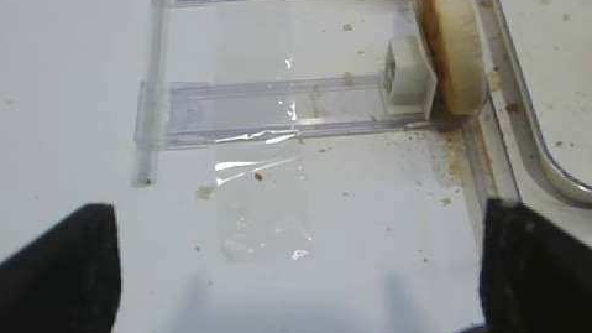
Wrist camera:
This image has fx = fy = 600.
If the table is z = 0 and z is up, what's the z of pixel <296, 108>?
0 inches
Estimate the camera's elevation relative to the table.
11 inches
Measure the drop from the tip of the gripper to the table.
6 inches
